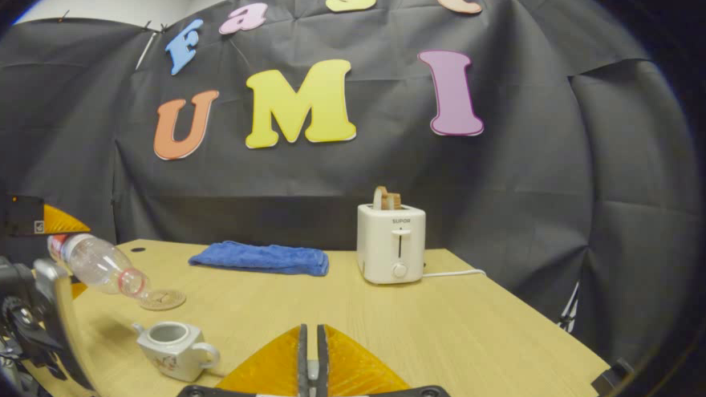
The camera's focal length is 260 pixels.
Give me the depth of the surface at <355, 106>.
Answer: Approx. 0.711 m.
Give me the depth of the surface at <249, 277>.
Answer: Approx. 0.510 m.
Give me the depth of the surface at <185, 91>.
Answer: Approx. 0.827 m.
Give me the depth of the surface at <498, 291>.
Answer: Approx. 0.415 m.
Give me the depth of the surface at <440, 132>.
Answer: Approx. 0.650 m.
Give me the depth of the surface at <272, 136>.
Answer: Approx. 0.761 m.
